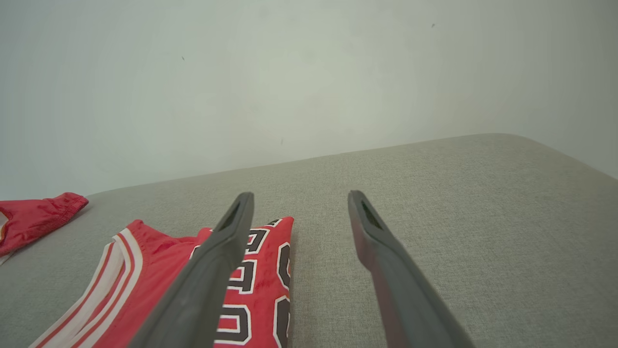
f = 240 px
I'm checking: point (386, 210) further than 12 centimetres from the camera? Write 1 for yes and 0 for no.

1

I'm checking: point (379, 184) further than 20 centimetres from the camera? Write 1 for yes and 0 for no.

1

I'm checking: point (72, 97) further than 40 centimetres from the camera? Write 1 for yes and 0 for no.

1

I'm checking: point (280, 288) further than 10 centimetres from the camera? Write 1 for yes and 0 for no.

1

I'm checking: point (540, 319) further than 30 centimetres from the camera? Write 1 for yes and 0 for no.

0

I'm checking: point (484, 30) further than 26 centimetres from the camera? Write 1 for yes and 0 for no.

1

